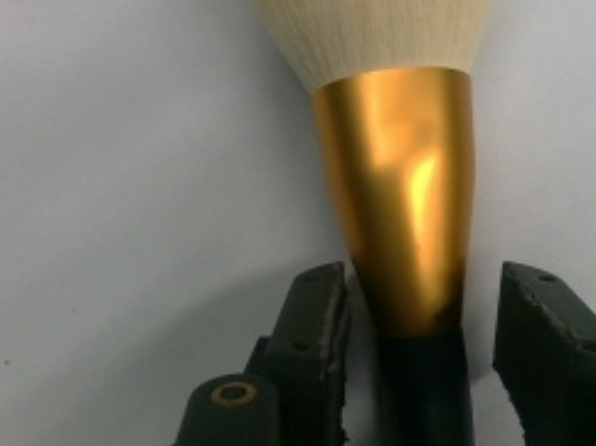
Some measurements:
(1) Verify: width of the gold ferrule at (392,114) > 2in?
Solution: No.
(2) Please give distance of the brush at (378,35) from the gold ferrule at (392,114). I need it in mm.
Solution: 11
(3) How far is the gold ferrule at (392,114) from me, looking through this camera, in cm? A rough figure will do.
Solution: 8
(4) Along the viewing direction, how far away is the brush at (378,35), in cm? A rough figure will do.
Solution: 7
